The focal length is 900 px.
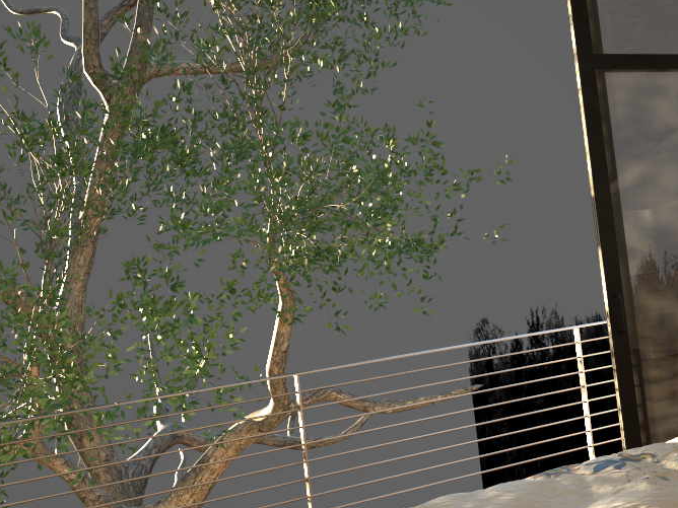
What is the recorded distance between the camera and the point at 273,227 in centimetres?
637

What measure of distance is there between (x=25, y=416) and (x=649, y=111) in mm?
5089

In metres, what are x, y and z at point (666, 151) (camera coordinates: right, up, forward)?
(1.48, 0.46, 3.92)

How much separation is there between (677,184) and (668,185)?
0.18 ft

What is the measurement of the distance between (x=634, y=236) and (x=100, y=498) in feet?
25.8

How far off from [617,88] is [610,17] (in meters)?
0.32

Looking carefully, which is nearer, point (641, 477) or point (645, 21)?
point (641, 477)

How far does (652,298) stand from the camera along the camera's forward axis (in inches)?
151

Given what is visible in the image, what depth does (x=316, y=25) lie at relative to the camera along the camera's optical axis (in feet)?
25.6

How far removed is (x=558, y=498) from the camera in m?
2.32

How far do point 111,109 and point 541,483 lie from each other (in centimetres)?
557

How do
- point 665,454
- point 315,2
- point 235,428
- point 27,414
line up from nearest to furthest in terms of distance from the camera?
point 665,454 → point 27,414 → point 315,2 → point 235,428

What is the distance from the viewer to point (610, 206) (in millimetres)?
3782

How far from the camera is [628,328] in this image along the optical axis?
3.79 meters

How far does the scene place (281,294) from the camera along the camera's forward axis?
30.5 feet

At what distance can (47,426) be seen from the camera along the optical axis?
676 centimetres

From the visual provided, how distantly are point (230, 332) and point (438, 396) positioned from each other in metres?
5.14

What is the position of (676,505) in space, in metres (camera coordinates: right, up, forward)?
(0.78, -0.58, 2.02)

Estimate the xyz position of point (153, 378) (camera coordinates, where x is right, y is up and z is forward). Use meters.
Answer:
(-1.53, -1.04, 7.70)

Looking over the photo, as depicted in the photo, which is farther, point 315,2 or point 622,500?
point 315,2

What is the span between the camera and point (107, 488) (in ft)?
38.3

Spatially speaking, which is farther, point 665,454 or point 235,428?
point 235,428

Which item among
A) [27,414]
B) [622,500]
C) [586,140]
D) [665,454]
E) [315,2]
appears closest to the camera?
[622,500]
